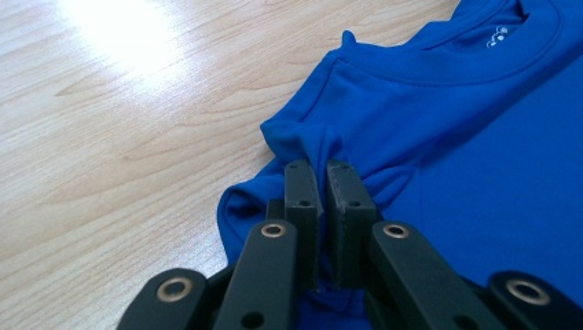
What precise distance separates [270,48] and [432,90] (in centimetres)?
8.7

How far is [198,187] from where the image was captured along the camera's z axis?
4.71 inches

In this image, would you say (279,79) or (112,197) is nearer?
(112,197)

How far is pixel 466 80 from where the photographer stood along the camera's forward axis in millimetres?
139

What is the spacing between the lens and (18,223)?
0.110m

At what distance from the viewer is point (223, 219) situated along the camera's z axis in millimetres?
96

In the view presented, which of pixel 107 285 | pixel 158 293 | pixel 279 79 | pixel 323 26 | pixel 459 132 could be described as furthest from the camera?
pixel 323 26

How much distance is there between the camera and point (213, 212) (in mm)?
107

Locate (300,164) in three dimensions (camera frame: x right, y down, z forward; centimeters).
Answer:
(0.3, 0.0, 9.9)

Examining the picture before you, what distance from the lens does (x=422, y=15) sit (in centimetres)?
18.5

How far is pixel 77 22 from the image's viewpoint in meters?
0.173

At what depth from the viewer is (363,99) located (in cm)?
12.9

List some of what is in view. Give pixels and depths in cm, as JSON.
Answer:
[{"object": "cloth", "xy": [323, 146], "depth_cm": 10.5}, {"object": "round collar", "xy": [510, 47], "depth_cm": 16.2}]

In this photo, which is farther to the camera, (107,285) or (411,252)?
(107,285)

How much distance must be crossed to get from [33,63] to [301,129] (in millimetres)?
149

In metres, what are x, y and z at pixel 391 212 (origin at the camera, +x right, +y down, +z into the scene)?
(0.033, 0.016, 0.098)

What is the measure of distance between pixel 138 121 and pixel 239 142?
0.160 ft

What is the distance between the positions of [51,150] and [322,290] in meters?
0.127
